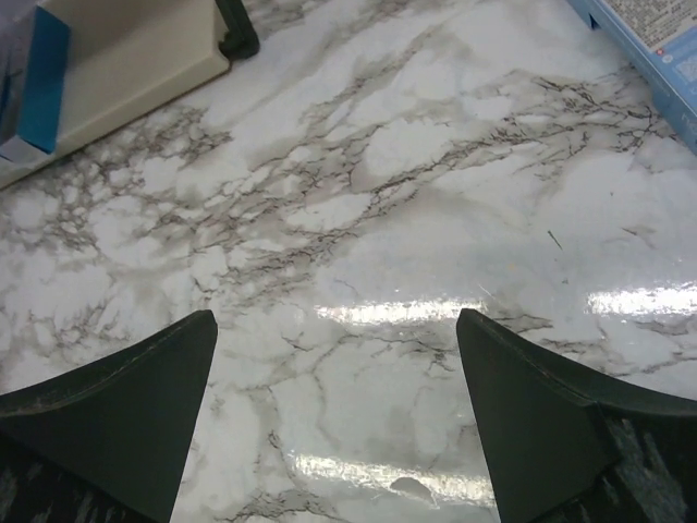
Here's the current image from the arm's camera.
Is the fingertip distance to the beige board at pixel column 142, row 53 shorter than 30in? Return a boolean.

True

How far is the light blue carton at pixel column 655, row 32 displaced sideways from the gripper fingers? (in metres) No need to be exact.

For the light blue carton at pixel column 655, row 32: 0.16m to the right.

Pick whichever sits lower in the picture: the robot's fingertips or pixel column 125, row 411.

In the picture, pixel column 125, row 411 appears lower than the robot's fingertips.

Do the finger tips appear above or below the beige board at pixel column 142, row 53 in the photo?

The finger tips appear below the beige board at pixel column 142, row 53 in the photo.

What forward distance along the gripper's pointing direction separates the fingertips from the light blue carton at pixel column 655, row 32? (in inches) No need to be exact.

6in more.

